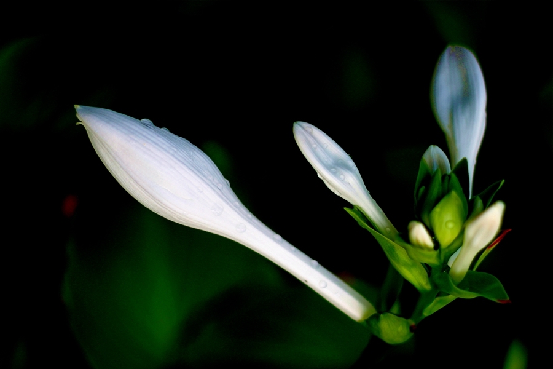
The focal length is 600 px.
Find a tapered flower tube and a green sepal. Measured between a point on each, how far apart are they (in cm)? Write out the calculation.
Tapered flower tube: pixel (200, 196), depth ≈ 10.7 cm
Green sepal: pixel (396, 256), depth ≈ 10.7 cm
Gap across the image ≈ 3.6 cm
Depth gap = 10.7 - 10.7 = 0.0 cm
Distance = sqrt(gap across the image^2 + depth gap^2) = sqrt(3.6^2 + 0.0^2) = 3.6 cm
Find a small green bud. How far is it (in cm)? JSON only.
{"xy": [448, 218], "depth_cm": 10.2}
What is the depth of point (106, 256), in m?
0.14
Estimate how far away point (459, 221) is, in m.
0.10
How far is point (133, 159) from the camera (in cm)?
10.1
